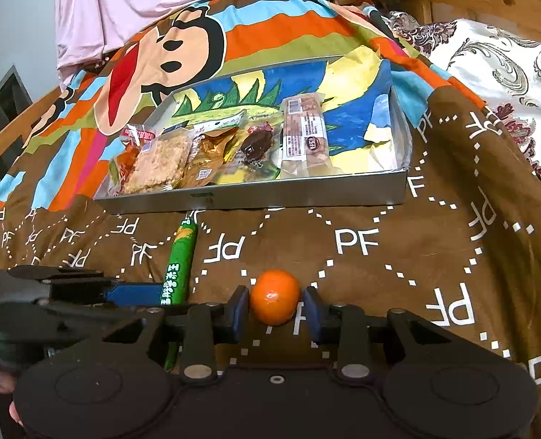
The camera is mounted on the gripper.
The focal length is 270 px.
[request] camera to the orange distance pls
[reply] 0.132 meters
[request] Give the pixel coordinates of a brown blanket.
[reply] (400,269)
